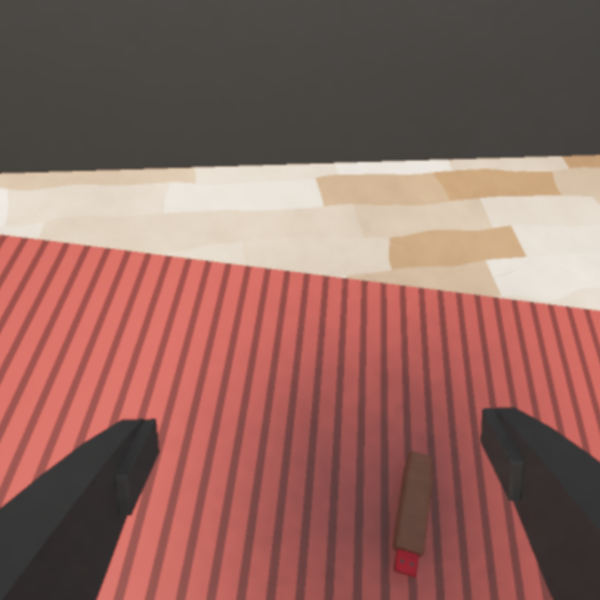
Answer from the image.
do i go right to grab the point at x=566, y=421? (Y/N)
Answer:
Y
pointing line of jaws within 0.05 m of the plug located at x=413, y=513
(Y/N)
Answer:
N
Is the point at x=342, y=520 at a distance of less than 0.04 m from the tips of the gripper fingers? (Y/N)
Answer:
N
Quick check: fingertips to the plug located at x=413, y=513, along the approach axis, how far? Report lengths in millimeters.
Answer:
Roughly 66 mm
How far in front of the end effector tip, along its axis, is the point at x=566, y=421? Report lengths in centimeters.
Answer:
Roughly 10.8 cm
